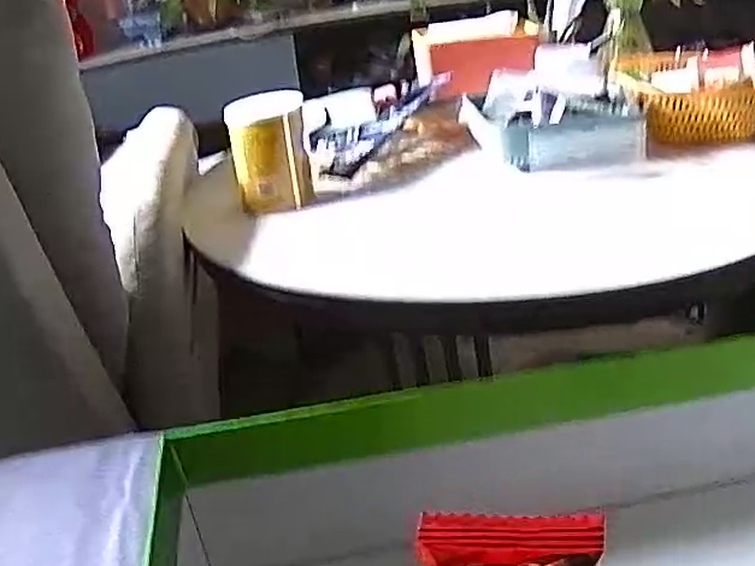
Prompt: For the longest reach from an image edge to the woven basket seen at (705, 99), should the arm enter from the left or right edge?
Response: left

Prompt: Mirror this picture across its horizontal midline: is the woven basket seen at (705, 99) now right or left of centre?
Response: right

